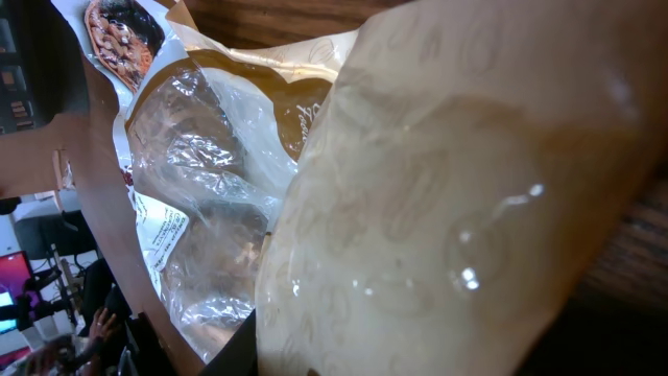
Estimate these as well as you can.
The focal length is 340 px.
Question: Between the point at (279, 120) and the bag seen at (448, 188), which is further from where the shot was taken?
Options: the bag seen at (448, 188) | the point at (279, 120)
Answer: the point at (279, 120)

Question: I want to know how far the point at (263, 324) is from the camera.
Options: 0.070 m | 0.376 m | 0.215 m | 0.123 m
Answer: 0.070 m

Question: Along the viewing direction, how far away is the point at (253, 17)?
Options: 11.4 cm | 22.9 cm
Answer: 11.4 cm

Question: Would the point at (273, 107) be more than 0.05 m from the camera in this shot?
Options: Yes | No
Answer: Yes

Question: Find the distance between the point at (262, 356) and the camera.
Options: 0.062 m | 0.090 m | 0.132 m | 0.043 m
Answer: 0.062 m

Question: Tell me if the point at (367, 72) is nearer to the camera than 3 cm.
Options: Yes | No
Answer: No

